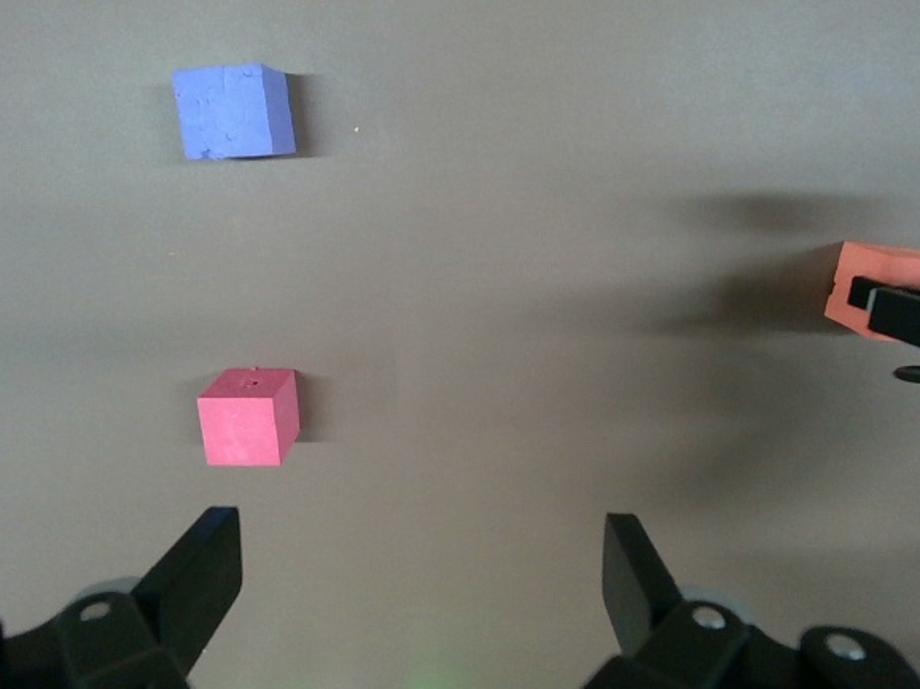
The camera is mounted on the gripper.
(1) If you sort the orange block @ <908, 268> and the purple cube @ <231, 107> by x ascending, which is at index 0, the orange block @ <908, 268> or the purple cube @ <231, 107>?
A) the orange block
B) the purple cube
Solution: B) the purple cube
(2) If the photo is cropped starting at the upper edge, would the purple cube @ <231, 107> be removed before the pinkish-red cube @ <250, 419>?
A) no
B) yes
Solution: B) yes
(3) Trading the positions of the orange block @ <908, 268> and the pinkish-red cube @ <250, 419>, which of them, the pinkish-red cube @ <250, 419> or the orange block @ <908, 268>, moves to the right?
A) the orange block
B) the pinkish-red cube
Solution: B) the pinkish-red cube
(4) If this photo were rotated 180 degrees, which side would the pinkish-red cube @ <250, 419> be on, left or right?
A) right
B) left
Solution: A) right
